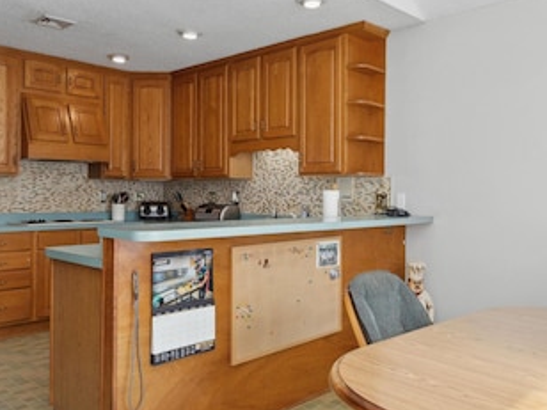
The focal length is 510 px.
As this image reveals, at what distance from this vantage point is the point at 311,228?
9.21 feet

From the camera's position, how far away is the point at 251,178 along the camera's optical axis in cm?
501

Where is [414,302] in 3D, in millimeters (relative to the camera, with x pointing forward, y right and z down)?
(2178, 608, 419)

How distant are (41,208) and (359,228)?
3.32 metres

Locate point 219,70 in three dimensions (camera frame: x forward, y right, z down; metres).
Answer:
(4.80, -0.51, -1.29)

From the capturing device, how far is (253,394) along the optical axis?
2692mm

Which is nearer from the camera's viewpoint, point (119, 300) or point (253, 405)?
point (119, 300)

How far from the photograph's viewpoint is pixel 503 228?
3.33 meters

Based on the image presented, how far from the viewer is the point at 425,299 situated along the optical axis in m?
3.64

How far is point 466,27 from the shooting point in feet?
11.5

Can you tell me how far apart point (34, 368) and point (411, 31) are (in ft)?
12.0

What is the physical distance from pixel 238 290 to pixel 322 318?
735 millimetres

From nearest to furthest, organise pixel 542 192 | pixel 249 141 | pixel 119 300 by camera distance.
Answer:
pixel 119 300
pixel 542 192
pixel 249 141

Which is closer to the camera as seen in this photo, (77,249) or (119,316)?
(119,316)

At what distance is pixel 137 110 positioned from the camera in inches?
210

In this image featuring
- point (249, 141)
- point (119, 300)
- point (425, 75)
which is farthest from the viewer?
point (249, 141)

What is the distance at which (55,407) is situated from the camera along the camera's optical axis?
8.52 ft

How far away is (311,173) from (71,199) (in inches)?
107

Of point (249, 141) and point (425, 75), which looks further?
point (249, 141)

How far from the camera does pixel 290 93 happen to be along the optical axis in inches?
164

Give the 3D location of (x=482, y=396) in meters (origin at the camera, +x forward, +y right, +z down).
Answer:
(1.19, 0.49, 0.45)

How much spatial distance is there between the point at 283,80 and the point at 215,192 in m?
1.65

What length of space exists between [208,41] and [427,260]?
2488 mm
